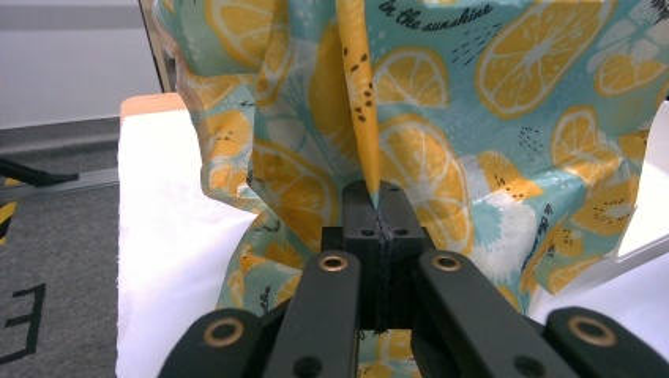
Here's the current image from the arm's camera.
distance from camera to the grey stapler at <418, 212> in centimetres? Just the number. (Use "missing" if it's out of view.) missing
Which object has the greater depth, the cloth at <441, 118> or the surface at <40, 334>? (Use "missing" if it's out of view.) surface at <40, 334>
